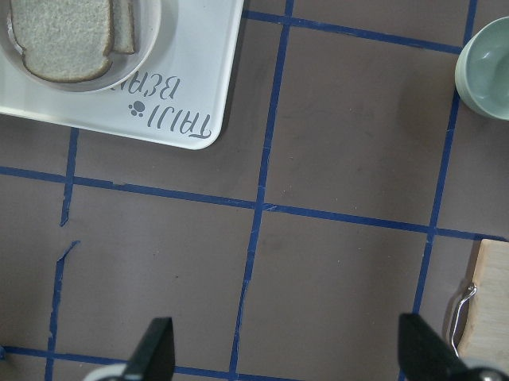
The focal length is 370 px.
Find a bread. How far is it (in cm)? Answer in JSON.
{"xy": [64, 37], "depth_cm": 45.1}
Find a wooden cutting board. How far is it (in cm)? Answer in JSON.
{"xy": [485, 339], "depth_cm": 49.9}
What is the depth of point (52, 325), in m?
0.483
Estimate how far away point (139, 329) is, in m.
0.491
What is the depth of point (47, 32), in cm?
45.0
